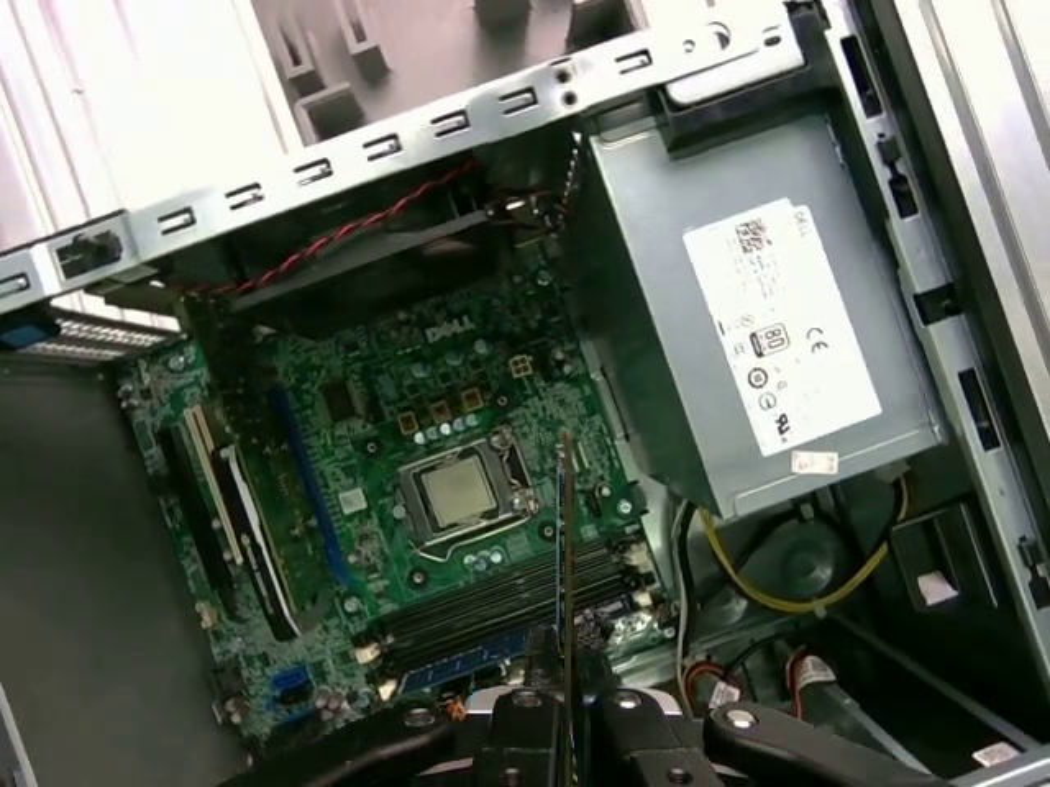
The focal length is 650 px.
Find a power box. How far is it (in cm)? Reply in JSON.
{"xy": [755, 312], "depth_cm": 21.3}
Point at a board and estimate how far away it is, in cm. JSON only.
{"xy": [378, 409], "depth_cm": 35.1}
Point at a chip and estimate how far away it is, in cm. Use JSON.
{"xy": [456, 487], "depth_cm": 34.7}
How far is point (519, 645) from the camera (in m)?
0.338
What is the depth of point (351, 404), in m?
0.350
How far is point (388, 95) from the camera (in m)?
0.359
